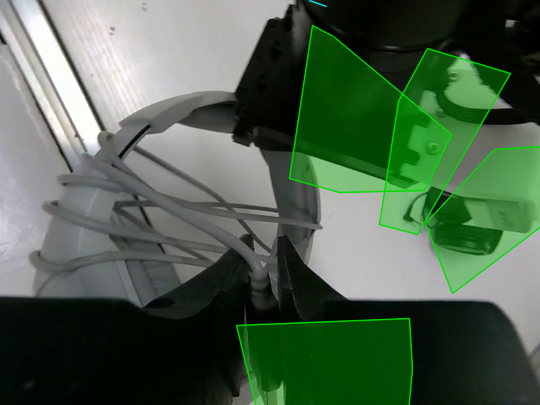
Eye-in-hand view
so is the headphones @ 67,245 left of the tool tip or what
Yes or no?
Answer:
yes
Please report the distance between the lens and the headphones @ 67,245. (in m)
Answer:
0.142 m
